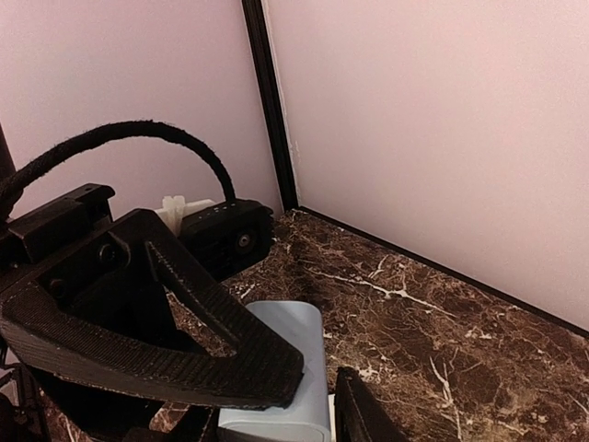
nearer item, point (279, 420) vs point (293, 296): Point (279, 420)
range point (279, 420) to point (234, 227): 11 centimetres
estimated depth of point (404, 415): 33 centimetres
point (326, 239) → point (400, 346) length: 29 centimetres
